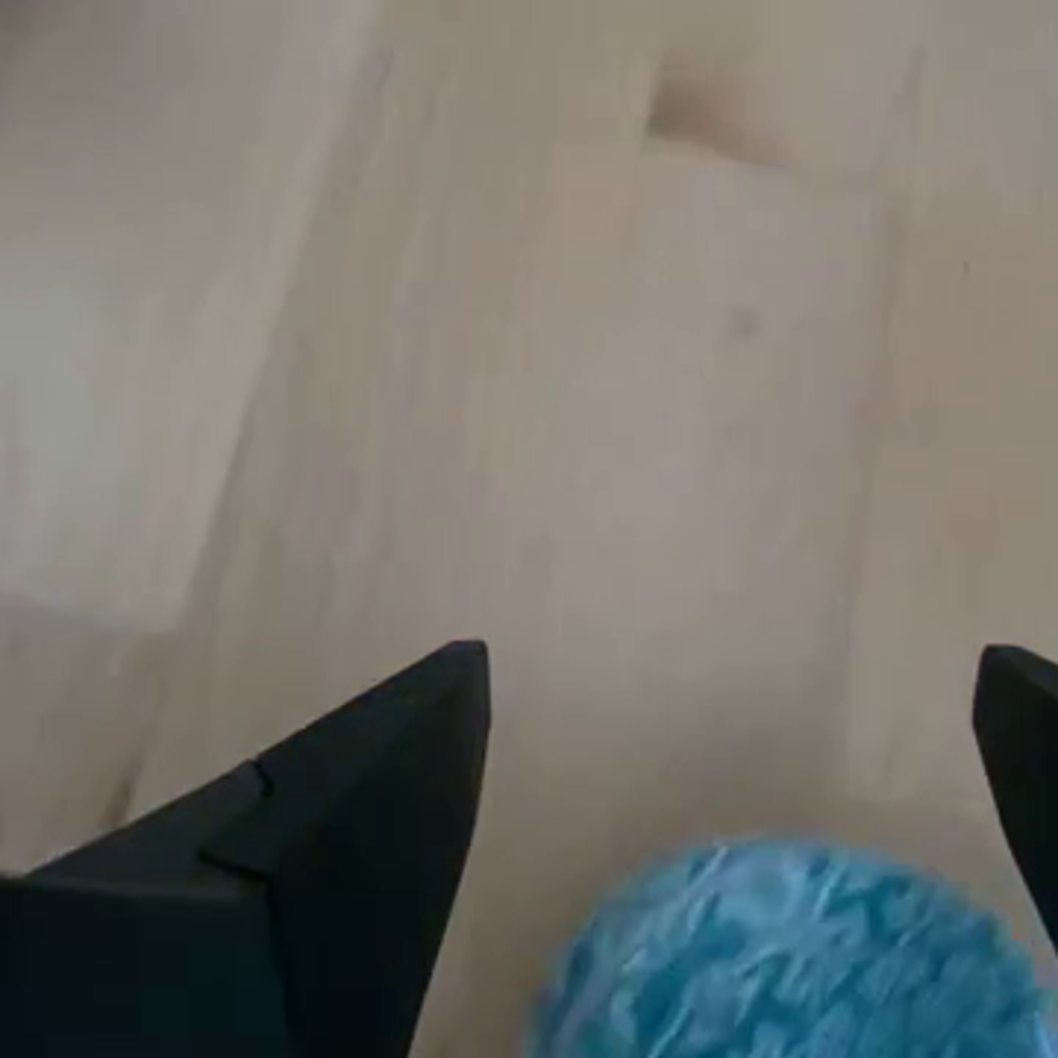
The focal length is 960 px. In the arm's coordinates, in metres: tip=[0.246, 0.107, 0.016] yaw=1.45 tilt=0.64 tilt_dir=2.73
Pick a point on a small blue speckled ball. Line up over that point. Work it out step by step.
Small blue speckled ball: pixel (792, 956)
Where the gripper would land: (680, 704)
Gap right in the picture ≈ 0.003 m
Gap up in the picture ≈ -0.029 m
Picture right, in the arm's axes = (cos(yaw), sin(yaw)) = (cos(1.45), sin(1.45)) = (0.121, 0.993)
Picture up, in the arm's axes = (-sin(yaw), cos(yaw)) = (-0.993, 0.121)
Move = gap right × picture right + gap up × picture up = 0.003 × (0.121, 0.993) + (-0.029) × (-0.993, 0.121) = (0.029, -0.001) m
Goal = tip + move = (0.246, 0.107) + (0.029, -0.001) = (0.275, 0.106) m
Length of the move = √(0.029² + (-0.001)²) = 0.029 m
Lined up to begin with (within 0.02 m)? 0.029 ≥ 0.02, so no
